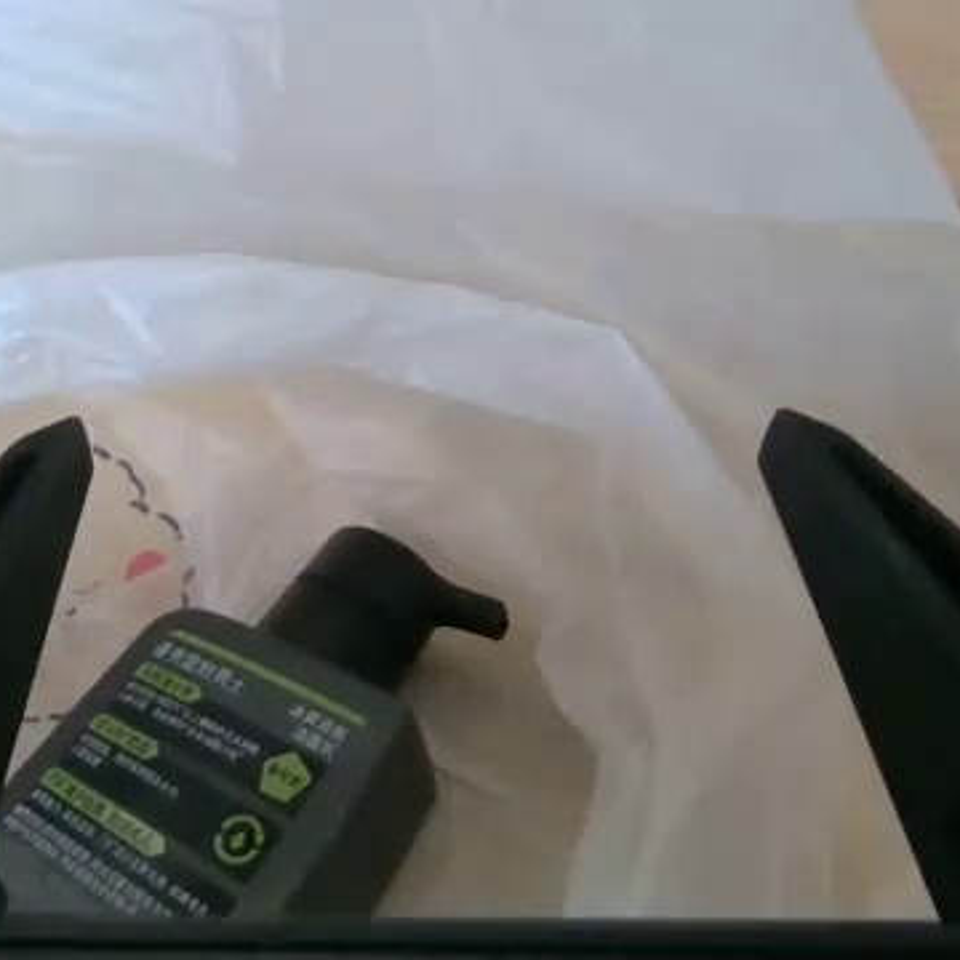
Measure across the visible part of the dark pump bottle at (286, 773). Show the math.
Actual size ≈ 6.9 cm
Endpoints: (110, 670), (409, 845)
Size in the image = √((409 − 110)² + (845 − 670)²) = 346 px
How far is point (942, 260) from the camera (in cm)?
28.2
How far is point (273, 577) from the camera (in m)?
0.216
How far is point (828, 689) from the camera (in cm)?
17.7
